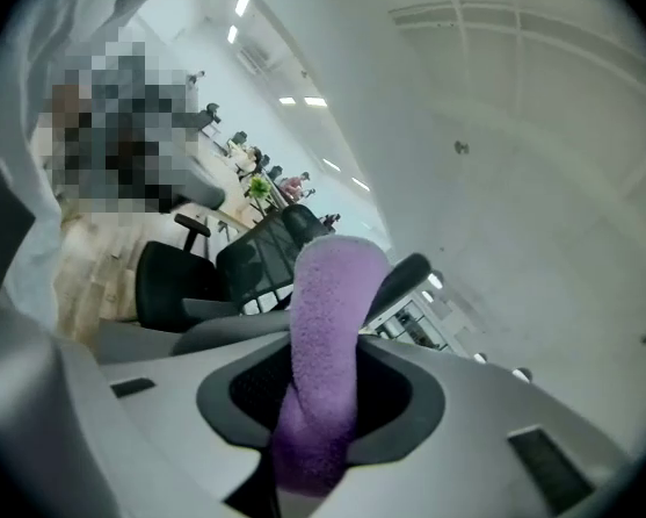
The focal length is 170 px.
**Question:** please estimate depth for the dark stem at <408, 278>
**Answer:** Roughly 20.2 centimeters from the viewpoint.

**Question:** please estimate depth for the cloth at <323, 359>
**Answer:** Roughly 8.4 centimeters from the viewpoint.

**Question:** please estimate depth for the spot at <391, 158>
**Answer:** Roughly 240.4 centimeters from the viewpoint.

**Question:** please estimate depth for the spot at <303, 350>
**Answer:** Roughly 8.6 centimeters from the viewpoint.

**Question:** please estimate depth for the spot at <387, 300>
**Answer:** Roughly 19.3 centimeters from the viewpoint.

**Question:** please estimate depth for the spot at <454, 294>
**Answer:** Roughly 464.1 centimeters from the viewpoint.

